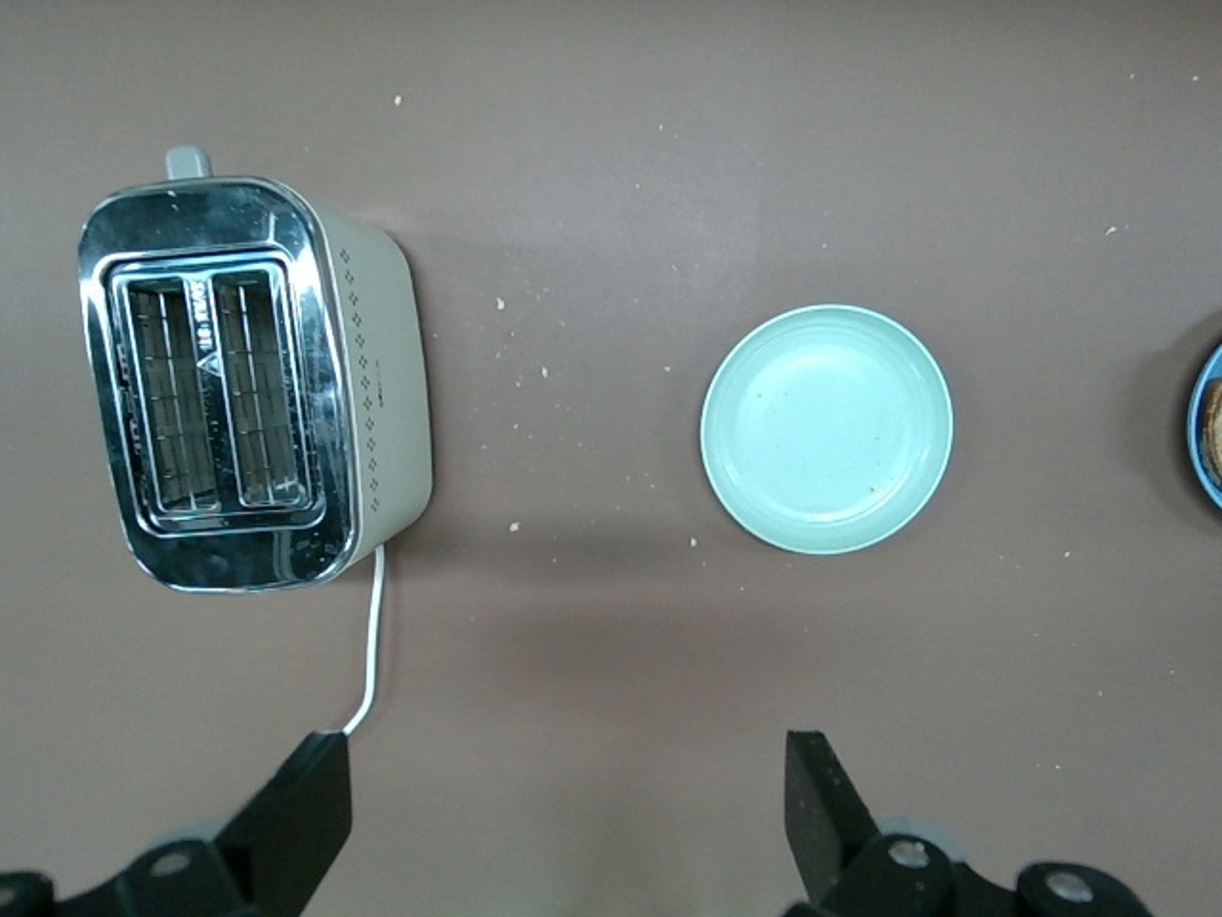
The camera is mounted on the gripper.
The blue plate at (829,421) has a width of 0.197 m.
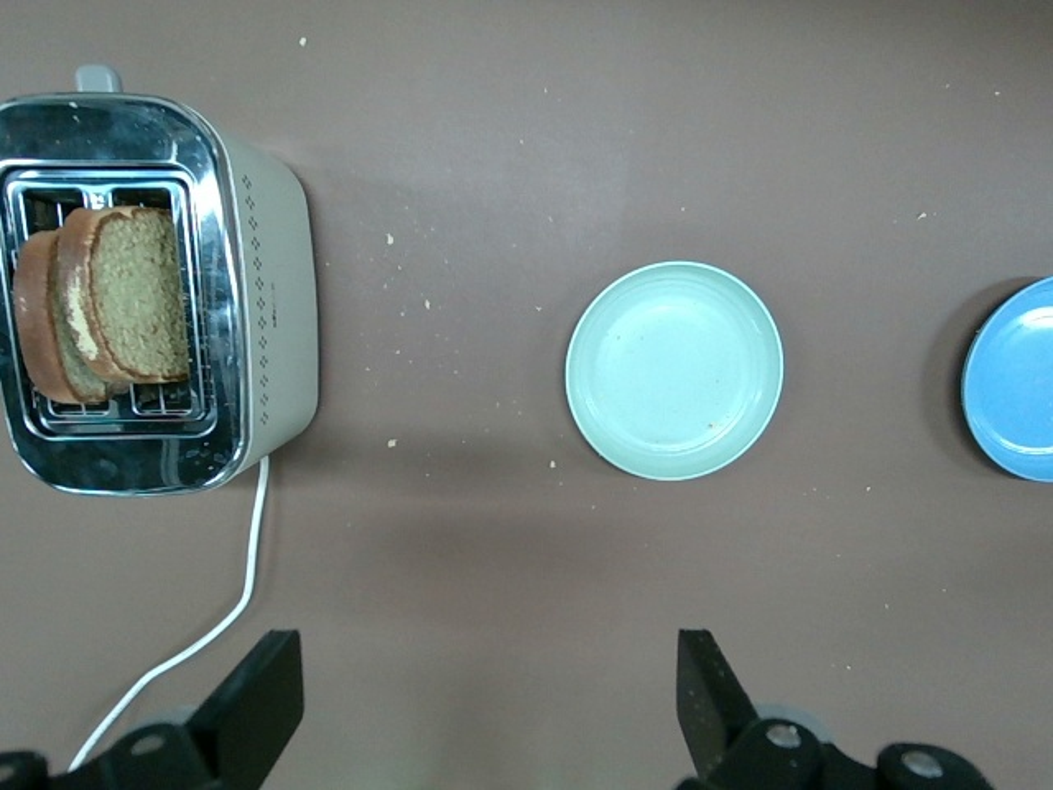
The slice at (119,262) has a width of 0.073 m.
